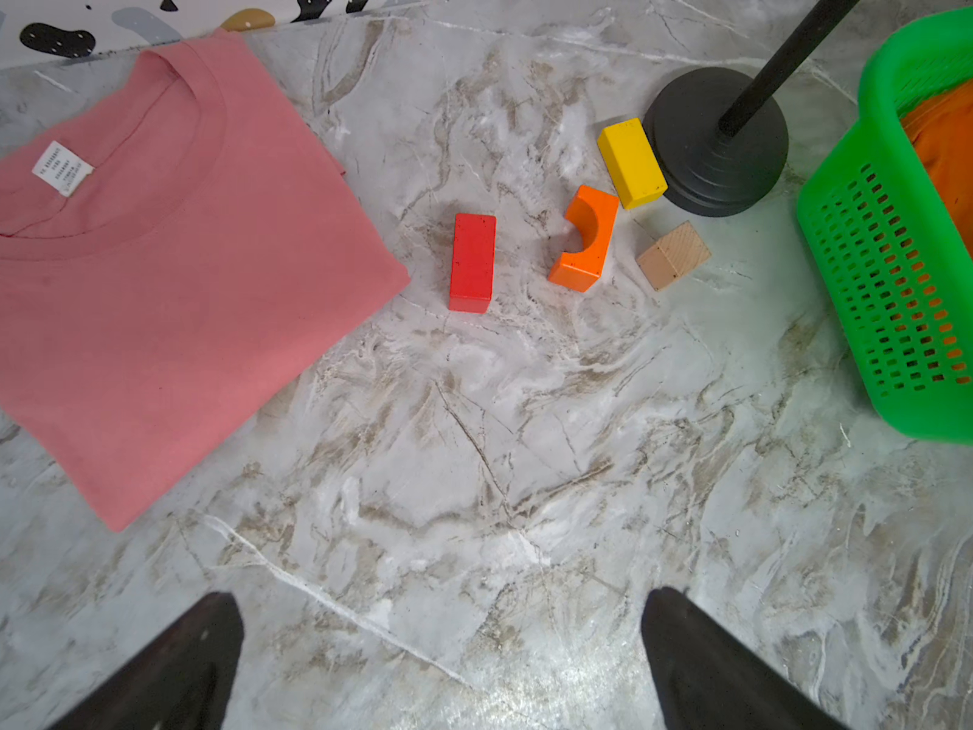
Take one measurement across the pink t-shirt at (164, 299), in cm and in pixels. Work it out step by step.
True span ≈ 25.4 cm
Endpoints: (30, 143), (257, 407)
Span in the image = √((257 − 30)² + (407 − 143)²) = 348 px
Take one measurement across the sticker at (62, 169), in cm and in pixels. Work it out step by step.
True span ≈ 3.2 cm
Endpoints: (42, 155), (80, 182)
Span in the image = √((80 − 42)² + (182 − 155)²) = 47 px
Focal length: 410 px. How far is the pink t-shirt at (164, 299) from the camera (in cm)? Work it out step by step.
Distance = focal length × true span ÷ span in the image = 410 × 25.4 ÷ 348 = 29.9 cm
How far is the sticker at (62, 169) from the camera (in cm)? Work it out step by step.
Distance = focal length × true span ÷ span in the image = 410 × 3.2 ÷ 47 = 27.9 cm
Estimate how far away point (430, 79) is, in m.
0.329
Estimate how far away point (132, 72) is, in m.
0.316
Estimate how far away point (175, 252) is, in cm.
29.7
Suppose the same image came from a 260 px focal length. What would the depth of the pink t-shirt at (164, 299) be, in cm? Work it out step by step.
Distance = focal length × true span ÷ span in the image = 260 × 25.4 ÷ 348 = 19.0 cm
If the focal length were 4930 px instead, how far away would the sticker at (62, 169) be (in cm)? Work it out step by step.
Distance = focal length × true span ÷ span in the image = 4930 × 3.2 ÷ 47 = 335.7 cm
